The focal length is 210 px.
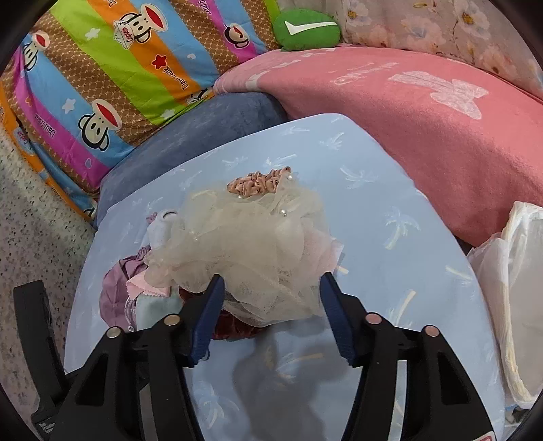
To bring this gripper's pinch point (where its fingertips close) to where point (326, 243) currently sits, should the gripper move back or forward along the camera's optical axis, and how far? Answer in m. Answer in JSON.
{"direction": "forward", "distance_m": 0.039}

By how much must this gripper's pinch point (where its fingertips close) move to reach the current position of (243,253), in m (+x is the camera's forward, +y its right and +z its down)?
(0.018, -0.022, -0.018)

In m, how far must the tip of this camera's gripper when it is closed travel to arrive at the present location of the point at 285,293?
0.016

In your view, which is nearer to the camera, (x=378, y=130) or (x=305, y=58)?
(x=378, y=130)

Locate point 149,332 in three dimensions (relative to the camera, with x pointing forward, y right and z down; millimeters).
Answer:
(66, -49, 42)

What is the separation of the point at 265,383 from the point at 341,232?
0.507 ft

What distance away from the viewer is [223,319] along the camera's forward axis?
0.517 ft

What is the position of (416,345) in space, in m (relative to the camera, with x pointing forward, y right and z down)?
(0.062, 0.059, 0.048)

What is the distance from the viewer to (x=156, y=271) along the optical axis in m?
0.166

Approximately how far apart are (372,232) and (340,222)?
0.035 m

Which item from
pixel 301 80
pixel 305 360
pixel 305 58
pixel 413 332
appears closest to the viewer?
pixel 413 332

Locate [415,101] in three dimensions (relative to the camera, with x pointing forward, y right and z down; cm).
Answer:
(24.3, 23.7, -21.2)

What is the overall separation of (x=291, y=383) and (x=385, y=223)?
17.0 cm

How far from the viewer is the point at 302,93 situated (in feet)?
1.501

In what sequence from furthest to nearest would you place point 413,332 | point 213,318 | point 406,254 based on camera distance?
point 406,254, point 213,318, point 413,332

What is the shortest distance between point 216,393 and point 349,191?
0.249m

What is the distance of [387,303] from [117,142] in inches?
39.43

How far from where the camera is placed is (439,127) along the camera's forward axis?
0.224 meters

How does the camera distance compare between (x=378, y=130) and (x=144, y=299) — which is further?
(x=378, y=130)

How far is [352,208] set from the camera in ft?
0.699

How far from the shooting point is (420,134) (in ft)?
0.862

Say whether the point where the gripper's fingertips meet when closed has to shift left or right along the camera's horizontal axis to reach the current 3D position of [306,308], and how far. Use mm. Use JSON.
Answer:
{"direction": "right", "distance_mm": 24}

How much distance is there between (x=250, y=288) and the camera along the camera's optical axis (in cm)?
13.9

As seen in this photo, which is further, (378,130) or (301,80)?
(301,80)

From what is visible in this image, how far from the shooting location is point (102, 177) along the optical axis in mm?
683

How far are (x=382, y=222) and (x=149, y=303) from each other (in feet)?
0.816

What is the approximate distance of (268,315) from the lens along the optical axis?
0.456 feet
